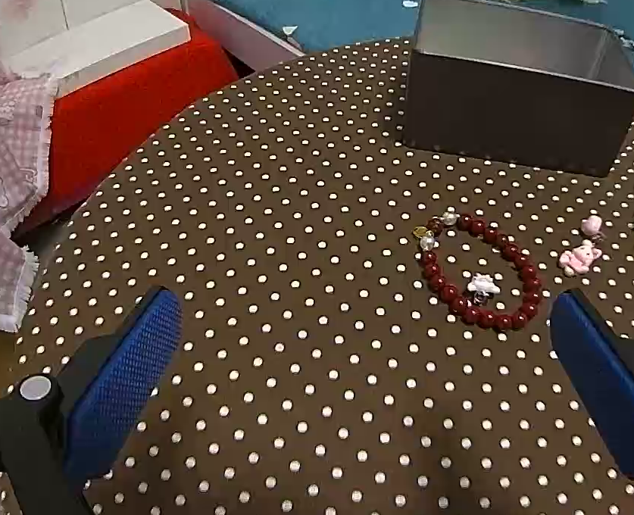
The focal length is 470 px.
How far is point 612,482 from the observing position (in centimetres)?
15.3

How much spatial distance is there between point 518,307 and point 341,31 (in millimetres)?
907

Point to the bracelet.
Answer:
(479, 270)

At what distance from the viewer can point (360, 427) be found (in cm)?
18.2

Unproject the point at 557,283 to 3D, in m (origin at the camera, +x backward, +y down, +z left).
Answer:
(-0.217, 0.018, -0.122)

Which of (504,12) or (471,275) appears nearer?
(471,275)

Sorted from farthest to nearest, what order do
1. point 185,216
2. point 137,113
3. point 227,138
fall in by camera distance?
point 137,113 → point 227,138 → point 185,216

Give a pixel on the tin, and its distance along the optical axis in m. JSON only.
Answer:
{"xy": [520, 85], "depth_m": 0.227}

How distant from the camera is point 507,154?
0.267 metres

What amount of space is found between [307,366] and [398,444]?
0.167 feet

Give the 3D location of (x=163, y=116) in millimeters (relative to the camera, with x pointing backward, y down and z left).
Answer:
(-1141, -355, 411)

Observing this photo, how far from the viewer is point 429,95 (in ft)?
0.816

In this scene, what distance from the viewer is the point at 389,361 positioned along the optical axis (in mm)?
199

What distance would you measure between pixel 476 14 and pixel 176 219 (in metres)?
0.243

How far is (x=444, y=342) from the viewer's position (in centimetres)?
20.3

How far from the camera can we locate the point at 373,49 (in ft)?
1.180

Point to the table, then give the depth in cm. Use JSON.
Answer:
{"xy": [288, 430], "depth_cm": 18.2}

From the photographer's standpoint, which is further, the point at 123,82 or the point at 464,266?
the point at 123,82

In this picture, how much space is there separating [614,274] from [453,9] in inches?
8.25

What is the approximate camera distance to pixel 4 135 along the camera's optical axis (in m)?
0.849
